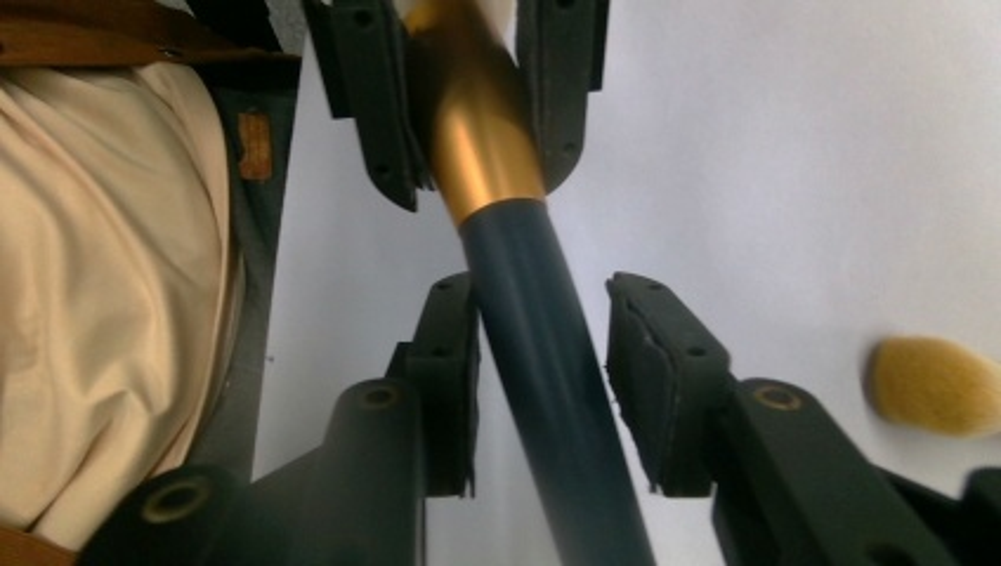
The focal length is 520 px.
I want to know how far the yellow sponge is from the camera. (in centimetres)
15
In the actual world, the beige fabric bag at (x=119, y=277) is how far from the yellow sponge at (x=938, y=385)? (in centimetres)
34
